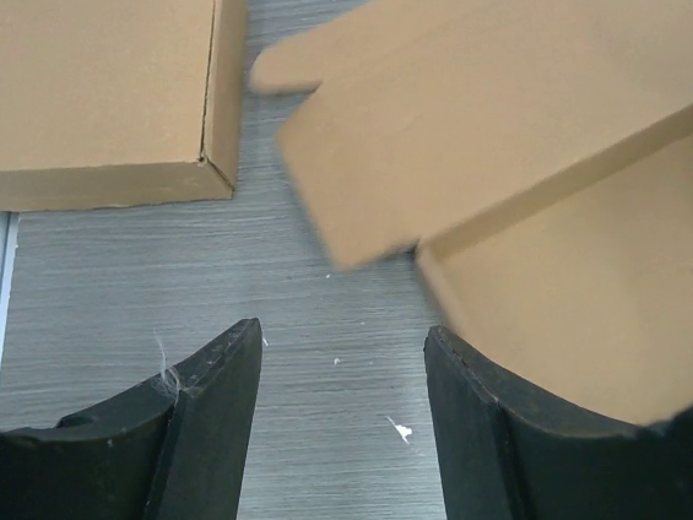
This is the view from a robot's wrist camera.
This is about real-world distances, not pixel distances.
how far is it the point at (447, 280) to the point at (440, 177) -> That's roughly 79 millimetres.
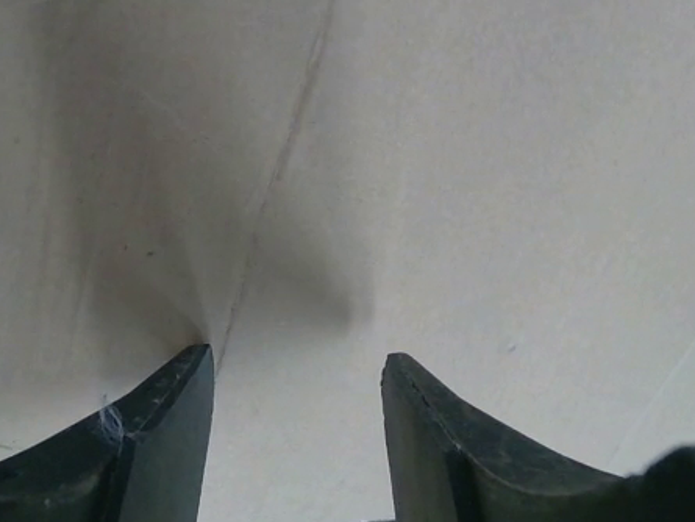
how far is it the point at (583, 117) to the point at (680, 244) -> That's roughly 68 millimetres.
